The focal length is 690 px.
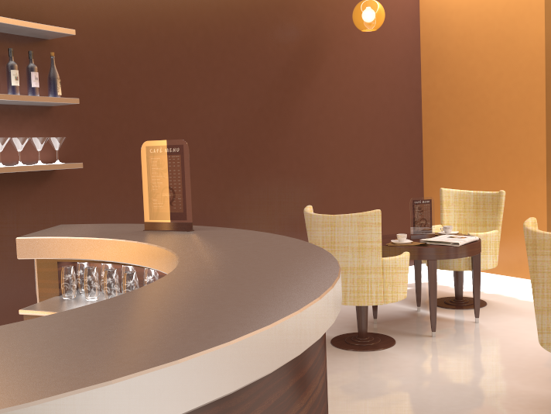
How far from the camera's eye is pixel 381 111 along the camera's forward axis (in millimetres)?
7243

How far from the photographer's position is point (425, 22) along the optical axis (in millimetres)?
7453

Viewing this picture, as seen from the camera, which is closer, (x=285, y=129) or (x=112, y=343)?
(x=112, y=343)

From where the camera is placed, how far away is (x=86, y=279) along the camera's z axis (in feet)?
9.79

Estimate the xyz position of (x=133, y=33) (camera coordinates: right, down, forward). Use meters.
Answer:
(-1.08, -1.32, 5.20)

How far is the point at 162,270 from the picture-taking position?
2620 millimetres

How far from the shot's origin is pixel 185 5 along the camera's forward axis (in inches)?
220

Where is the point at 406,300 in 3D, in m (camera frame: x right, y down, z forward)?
(1.22, 0.87, 6.41)

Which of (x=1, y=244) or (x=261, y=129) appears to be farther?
(x=261, y=129)

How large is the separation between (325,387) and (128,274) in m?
1.16

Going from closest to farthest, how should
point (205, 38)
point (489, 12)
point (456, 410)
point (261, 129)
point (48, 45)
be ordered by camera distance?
point (456, 410) < point (48, 45) < point (205, 38) < point (261, 129) < point (489, 12)

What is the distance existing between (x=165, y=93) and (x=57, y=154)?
125 cm

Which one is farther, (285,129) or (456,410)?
(285,129)

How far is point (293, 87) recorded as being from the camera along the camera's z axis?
21.3ft

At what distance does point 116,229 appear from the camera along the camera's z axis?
329 cm

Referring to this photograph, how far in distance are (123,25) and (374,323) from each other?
121 inches

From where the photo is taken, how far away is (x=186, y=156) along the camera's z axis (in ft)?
10.1

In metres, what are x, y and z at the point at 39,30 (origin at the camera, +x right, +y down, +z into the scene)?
(-1.47, -1.10, 4.23)

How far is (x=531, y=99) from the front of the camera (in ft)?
21.3

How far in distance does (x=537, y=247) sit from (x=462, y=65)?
3.96 m

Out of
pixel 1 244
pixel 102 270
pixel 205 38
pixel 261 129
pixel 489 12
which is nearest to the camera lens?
pixel 102 270

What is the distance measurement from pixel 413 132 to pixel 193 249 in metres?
5.42

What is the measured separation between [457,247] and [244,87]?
2.33 m
